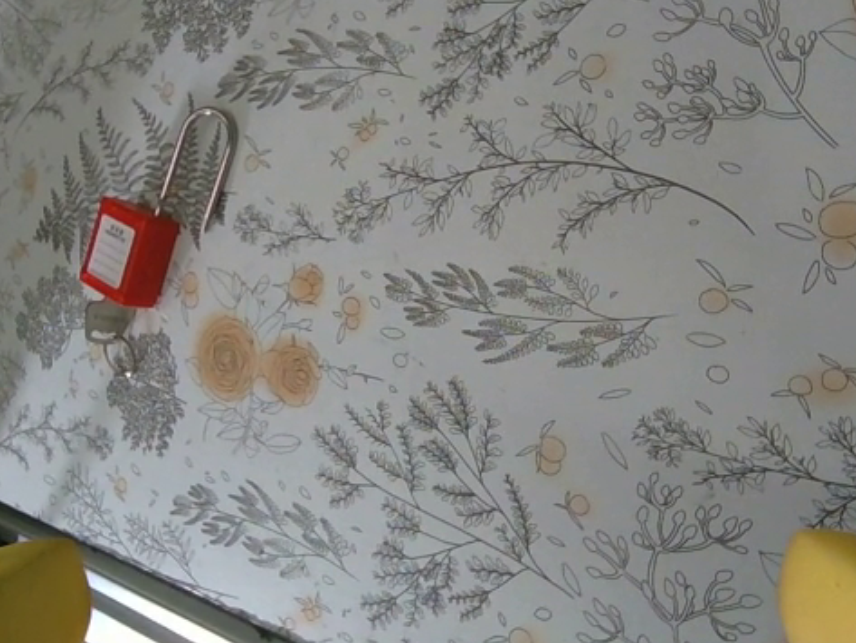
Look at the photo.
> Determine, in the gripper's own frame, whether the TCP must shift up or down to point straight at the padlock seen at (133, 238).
down
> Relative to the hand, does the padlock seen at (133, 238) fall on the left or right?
left
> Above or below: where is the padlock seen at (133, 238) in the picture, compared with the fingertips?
above
